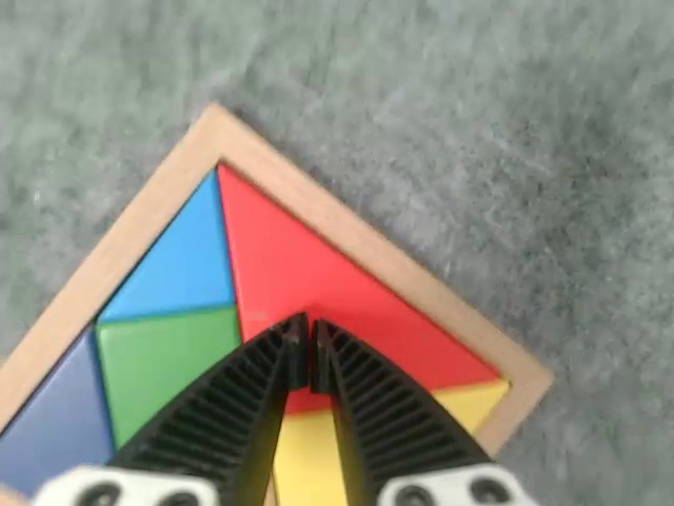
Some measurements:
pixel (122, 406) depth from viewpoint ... 12.1 cm.
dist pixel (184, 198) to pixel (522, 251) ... 9.6 cm.
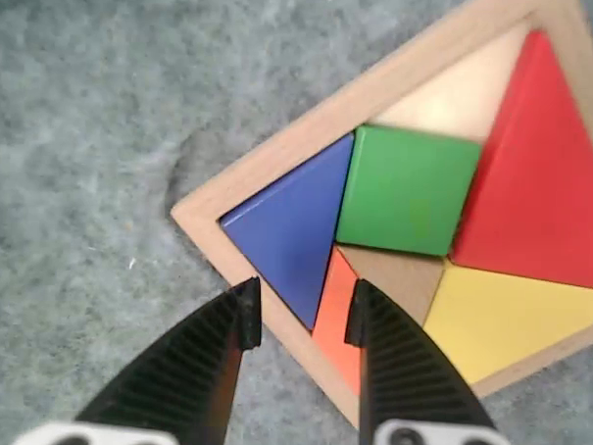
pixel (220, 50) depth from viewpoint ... 12.4 cm.
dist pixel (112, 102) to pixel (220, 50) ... 3.5 cm.
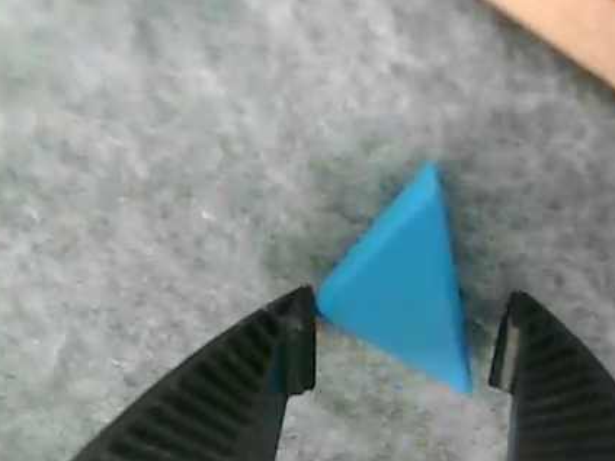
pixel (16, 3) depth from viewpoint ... 10.1 cm.
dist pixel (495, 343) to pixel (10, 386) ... 9.8 cm.
